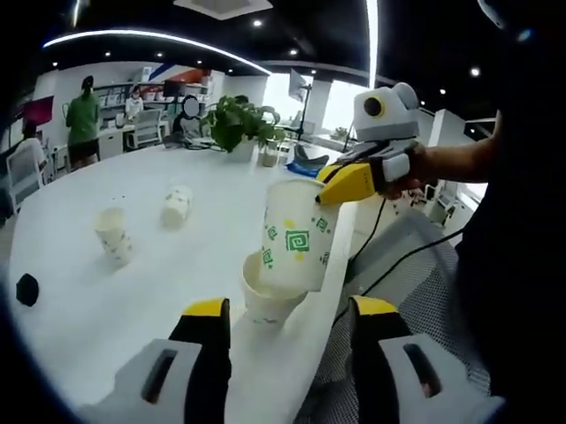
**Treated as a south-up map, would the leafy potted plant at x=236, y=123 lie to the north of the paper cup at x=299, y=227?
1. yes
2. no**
2.

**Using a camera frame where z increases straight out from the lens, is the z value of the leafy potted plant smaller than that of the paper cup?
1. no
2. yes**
1.

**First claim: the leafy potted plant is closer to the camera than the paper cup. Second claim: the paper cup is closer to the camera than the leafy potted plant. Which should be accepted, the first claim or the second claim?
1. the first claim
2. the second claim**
2.

